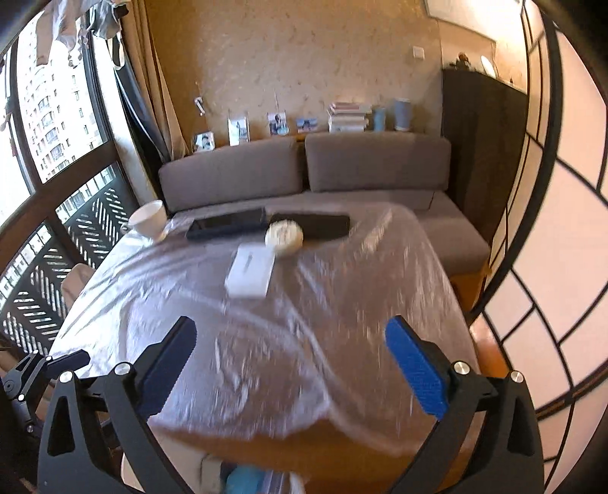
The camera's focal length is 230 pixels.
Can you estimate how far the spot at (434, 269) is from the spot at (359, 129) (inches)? 53.0 in
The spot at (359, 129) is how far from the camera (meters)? 1.333 m
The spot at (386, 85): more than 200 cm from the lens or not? nope
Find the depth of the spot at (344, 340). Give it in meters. 0.259 m
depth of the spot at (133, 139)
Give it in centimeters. 105.6 cm
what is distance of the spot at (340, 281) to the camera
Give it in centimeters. 32.5 cm
